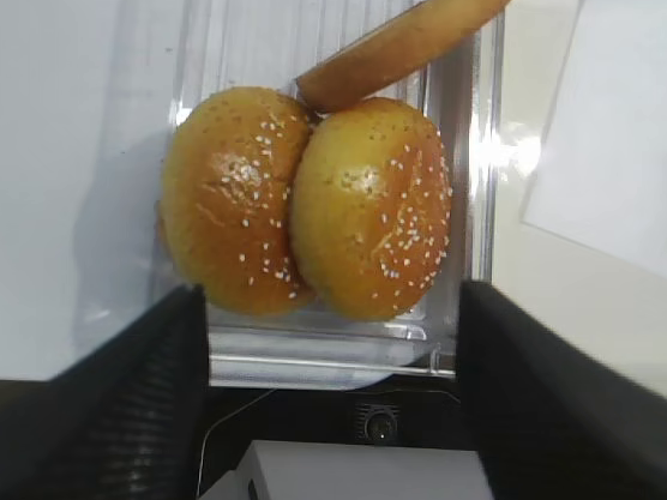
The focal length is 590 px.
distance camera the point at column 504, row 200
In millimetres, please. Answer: 304 millimetres
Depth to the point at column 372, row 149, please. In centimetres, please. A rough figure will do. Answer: 22 centimetres
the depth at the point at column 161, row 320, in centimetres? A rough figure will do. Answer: 10 centimetres
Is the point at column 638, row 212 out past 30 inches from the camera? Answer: no
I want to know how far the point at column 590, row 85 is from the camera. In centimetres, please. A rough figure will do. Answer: 32 centimetres
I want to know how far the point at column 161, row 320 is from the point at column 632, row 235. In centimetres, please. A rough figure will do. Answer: 29 centimetres
